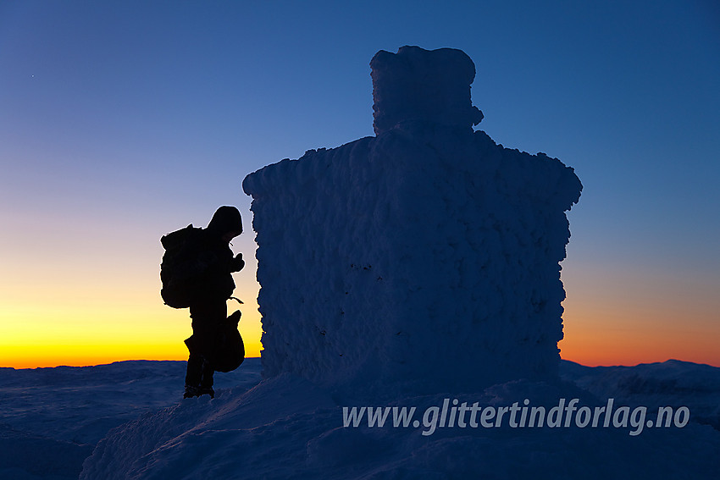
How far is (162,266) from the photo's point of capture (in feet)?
22.2

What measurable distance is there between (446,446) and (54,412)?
12.6m

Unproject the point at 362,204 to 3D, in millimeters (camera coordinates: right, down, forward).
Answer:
(20, -341, 5332)

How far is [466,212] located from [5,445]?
23.1 ft

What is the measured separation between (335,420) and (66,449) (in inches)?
231

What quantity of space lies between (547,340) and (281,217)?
3.26m

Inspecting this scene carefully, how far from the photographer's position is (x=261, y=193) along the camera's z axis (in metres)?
6.53

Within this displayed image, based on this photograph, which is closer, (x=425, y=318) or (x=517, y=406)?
(x=517, y=406)

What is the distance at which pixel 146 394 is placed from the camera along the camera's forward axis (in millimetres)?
16078

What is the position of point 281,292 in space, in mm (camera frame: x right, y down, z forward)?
(-881, 591, 6246)

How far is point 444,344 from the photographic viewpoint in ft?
16.6

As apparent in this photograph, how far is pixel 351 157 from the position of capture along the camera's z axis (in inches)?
213

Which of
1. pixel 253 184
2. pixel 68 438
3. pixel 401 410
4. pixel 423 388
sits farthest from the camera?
pixel 68 438

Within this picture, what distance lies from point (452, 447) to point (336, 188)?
330cm

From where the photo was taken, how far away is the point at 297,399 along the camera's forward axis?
459 centimetres

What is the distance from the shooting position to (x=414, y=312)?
4891 millimetres

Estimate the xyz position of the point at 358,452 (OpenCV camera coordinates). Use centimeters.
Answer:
(-1, 119, 311)

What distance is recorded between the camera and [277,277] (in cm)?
631

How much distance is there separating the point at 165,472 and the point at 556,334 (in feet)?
14.6

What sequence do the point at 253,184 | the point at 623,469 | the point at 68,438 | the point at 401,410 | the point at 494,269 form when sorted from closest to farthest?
the point at 623,469, the point at 401,410, the point at 494,269, the point at 253,184, the point at 68,438

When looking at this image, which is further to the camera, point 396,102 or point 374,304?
point 396,102

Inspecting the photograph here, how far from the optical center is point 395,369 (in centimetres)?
481
